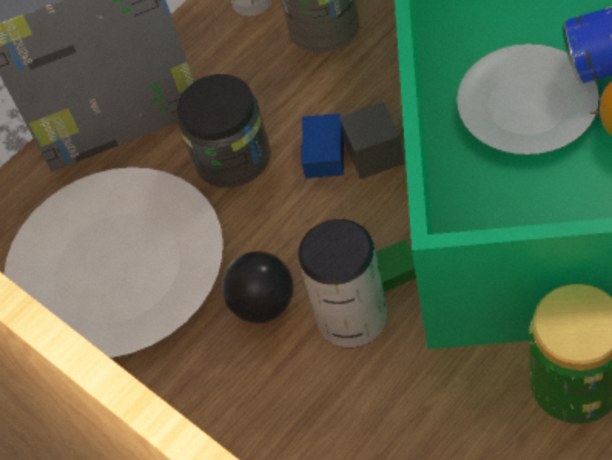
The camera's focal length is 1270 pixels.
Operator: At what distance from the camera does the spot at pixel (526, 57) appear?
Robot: 1.31 metres
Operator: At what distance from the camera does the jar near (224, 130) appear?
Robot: 1.21 metres
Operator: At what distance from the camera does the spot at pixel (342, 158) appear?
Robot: 1.28 metres
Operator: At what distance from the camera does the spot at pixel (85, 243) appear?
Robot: 1.27 metres
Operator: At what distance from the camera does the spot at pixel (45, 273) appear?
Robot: 1.26 metres
